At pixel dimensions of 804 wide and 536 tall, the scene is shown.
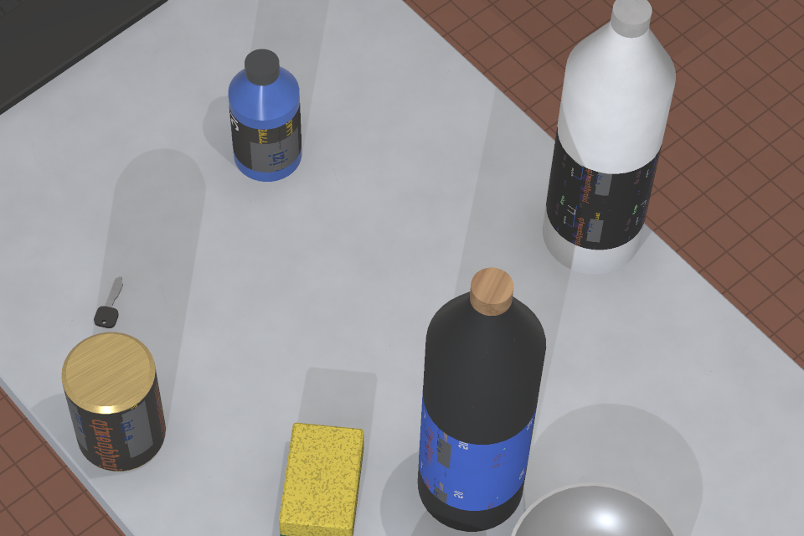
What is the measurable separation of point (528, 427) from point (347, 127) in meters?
0.438

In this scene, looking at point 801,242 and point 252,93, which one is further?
point 801,242

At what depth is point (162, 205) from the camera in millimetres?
1782

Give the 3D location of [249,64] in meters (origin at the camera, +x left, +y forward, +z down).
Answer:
(0.131, 1.700, -0.175)

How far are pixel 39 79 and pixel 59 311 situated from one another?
248 mm

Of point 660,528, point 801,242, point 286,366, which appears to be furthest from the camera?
point 801,242

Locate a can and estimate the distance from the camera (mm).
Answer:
(114, 401), 1550 mm

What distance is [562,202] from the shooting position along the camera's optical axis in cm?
168.7

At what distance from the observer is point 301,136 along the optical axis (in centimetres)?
178.8

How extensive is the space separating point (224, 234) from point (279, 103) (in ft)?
0.439

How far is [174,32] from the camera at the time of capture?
1.888 metres

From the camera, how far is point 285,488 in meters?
1.597

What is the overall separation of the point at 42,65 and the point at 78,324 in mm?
279

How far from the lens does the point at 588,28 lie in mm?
2945

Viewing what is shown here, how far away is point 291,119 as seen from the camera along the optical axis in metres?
1.737

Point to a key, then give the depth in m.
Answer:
(108, 310), 1.718 m

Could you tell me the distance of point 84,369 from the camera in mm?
1565

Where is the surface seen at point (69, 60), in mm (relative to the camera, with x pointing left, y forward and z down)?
(312, 1854, -194)

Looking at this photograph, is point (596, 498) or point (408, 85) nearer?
point (596, 498)
